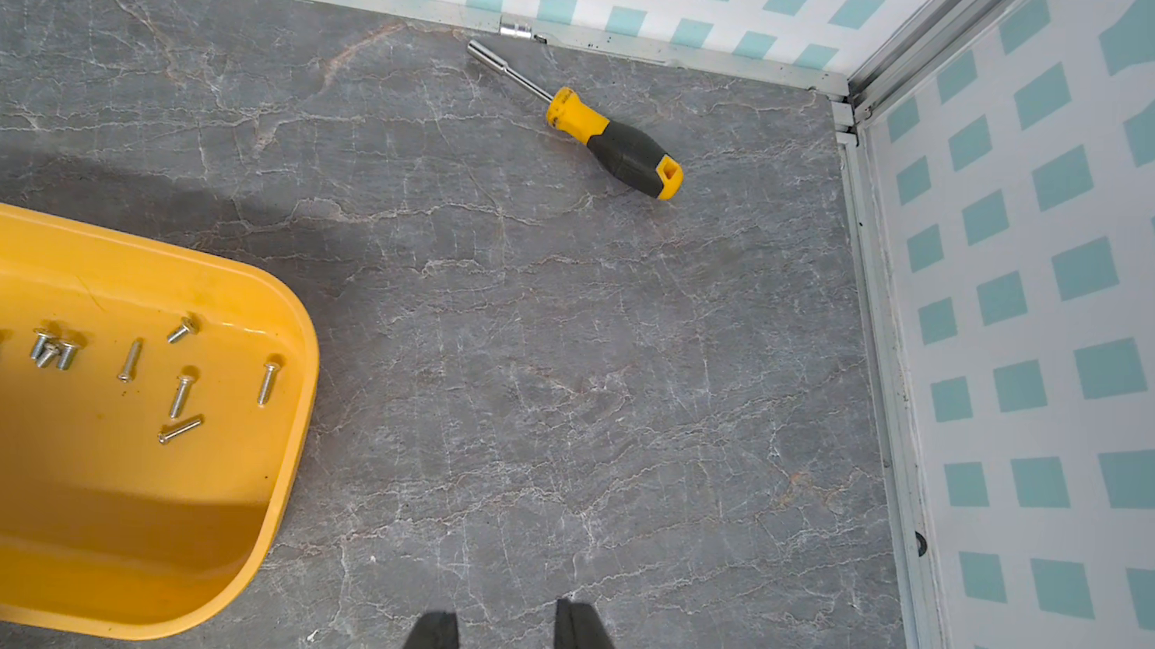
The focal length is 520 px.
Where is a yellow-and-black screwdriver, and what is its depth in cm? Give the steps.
Pixel: (624, 149)
Endpoints: (469, 42), (678, 188)
Size in pixels = √((678 − 469)² + (188 − 42)²) = 255 px
Actual size ≈ 19.0 cm
Depth = focal length × actual size ÷ size in pixels = 520 × 19.0 ÷ 255 = 38.7 cm
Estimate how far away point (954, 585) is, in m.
0.41
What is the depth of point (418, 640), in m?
0.09
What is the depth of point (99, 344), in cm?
30.8
